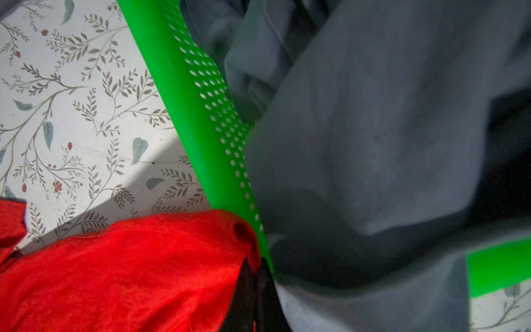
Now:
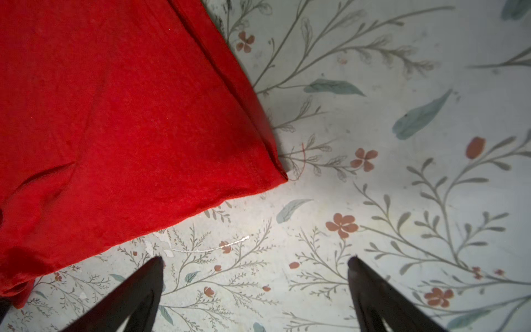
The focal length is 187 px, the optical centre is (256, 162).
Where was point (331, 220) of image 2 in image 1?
out of view
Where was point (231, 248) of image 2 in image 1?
out of view
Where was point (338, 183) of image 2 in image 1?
out of view
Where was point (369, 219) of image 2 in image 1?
out of view
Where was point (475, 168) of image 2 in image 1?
out of view
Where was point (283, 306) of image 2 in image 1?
out of view
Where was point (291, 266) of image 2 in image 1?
out of view
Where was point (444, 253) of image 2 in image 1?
out of view
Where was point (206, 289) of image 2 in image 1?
out of view
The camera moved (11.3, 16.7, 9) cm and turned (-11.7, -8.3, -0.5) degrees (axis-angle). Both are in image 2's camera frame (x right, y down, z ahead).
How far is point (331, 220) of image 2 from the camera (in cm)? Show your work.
In image 1: out of view, so can't triangulate
Depth ≈ 13.4 cm
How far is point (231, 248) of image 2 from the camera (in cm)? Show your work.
In image 1: out of view, so can't triangulate
Depth ≈ 16.4 cm
